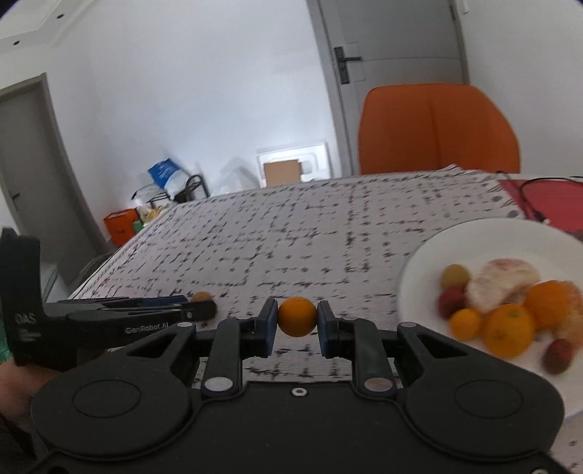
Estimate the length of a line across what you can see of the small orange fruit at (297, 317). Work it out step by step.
Actual size ≈ 2.0 cm
Endpoints: (297, 296), (297, 337)
Size in pixels = 337 - 296 = 41 px
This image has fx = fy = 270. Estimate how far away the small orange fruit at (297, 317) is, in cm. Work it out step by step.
Distance = focal length × actual size / size in pixels = 270 × 2.0 / 41 = 13.2 cm
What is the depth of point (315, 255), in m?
0.30
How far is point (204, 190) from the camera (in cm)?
193.3
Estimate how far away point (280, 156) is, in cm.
170.1
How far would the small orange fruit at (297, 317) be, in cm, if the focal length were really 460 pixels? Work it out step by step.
Distance = focal length × actual size / size in pixels = 460 × 2.0 / 41 = 22.4 cm
